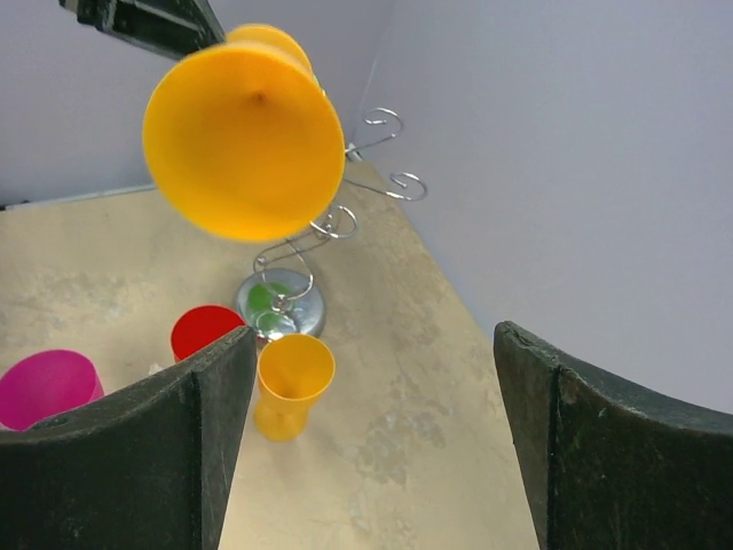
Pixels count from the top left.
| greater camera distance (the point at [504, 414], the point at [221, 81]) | point at [504, 414] |
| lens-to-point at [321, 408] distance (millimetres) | 654 |
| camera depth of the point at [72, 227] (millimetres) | 712 |
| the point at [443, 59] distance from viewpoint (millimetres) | 745 |
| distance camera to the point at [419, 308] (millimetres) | 807 |
